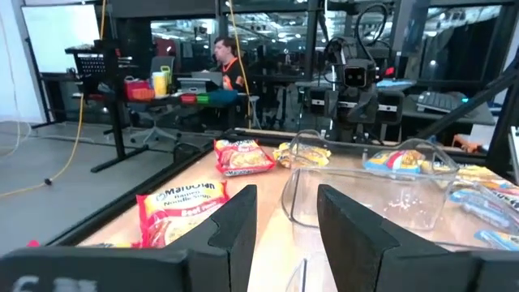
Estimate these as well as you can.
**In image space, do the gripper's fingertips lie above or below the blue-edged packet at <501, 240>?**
Above

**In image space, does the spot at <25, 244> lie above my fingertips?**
No

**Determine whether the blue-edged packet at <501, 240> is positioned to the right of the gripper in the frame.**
Yes

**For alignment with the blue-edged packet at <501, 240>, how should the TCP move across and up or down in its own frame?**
Right: 294 mm, down: 167 mm

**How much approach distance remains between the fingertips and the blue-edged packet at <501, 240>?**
175 mm

